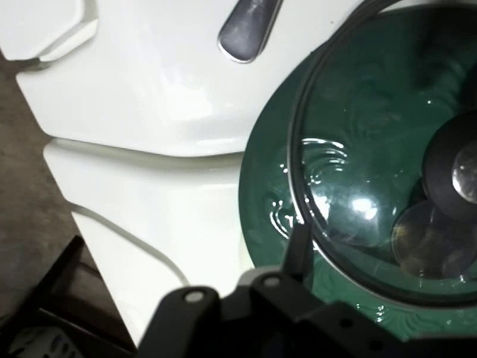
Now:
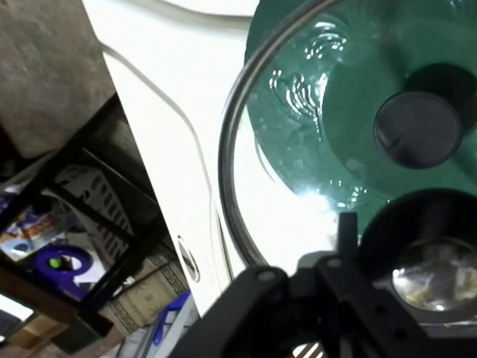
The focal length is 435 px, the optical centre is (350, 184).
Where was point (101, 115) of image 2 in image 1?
[58, 267]
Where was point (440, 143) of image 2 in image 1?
[464, 245]
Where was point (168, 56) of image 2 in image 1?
[148, 205]
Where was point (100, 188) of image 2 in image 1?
[61, 348]
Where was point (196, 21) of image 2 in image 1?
[178, 167]
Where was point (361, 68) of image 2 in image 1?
[364, 184]
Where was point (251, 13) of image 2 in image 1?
[237, 149]
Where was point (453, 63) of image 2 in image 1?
hidden
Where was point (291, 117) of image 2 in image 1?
hidden
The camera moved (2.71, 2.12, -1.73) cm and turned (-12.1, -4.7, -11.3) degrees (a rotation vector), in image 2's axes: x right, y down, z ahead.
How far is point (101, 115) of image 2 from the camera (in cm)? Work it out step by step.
In image 1: (58, 267)
Lens distortion: small
Without the rotation = (58, 267) rotated by (12.1, 4.7, 11.3) degrees = (107, 121)
Shift in x = 107 − 101 = 6 px, too small to triangulate
Estimated depth ≈ 135.4 cm
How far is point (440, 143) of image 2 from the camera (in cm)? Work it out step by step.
In image 1: (464, 245)
Lens distortion: small
Without the rotation = (464, 245) rotated by (12.1, 4.7, 11.3) degrees = (496, 179)
Shift in x = 496 − 440 = 56 px
Pixels from centre = 496 − 350 = 146 px
Depth = (focal length × move right − pixels from centre × move ahead) ÷ shift = (435 × 2.71 − 146 × (-1.73)) ÷ 56 = (1178.85 − (-252.58)) ÷ 56 = 1431.43 ÷ 56 = 25.6 cm
